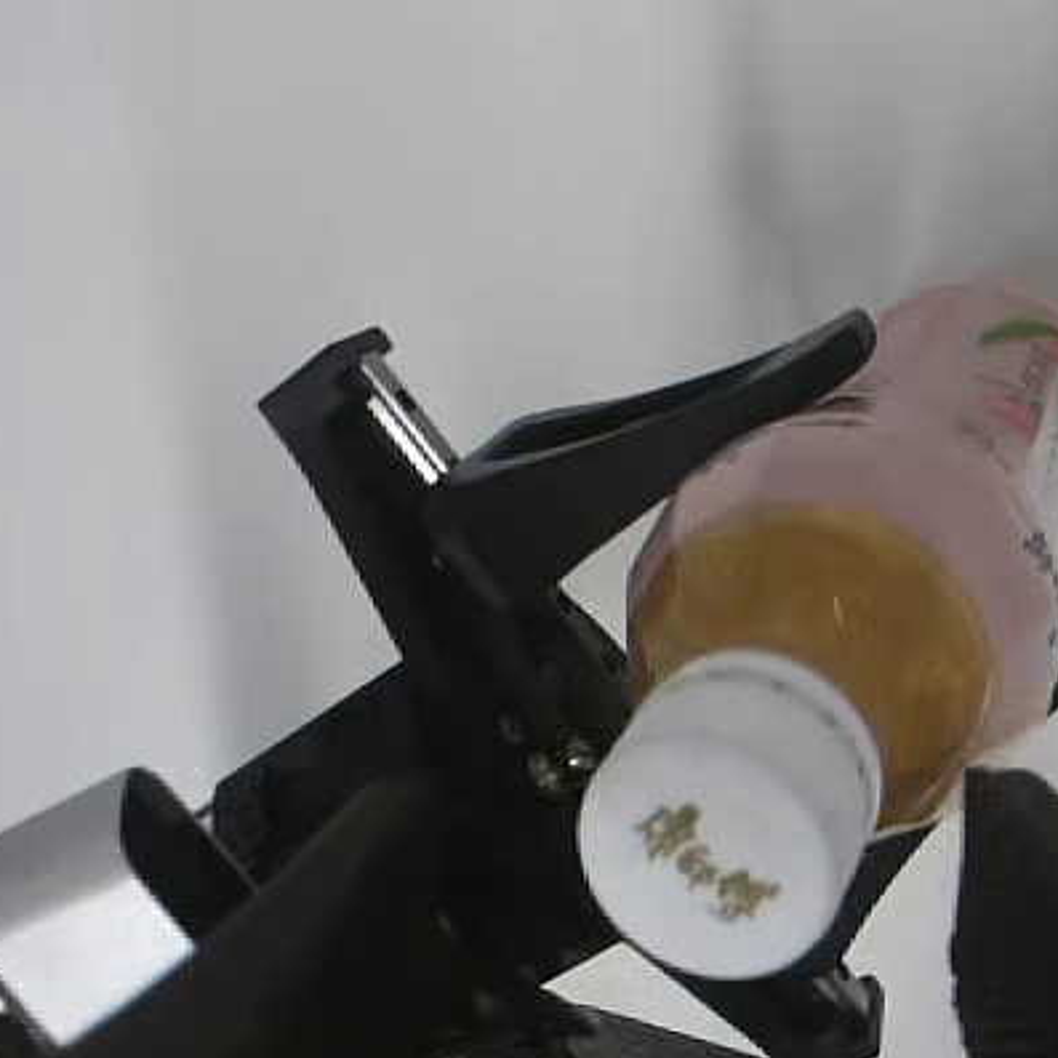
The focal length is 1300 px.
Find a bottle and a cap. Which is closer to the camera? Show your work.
Bottle: at (918, 571), depth: about 13.9 cm
Cap: at (734, 811), depth: about 10.8 cm
Comparison: 10.8 < 13.9
Answer: cap
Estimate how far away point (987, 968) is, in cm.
10.8
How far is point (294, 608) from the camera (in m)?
0.488
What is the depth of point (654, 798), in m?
0.110
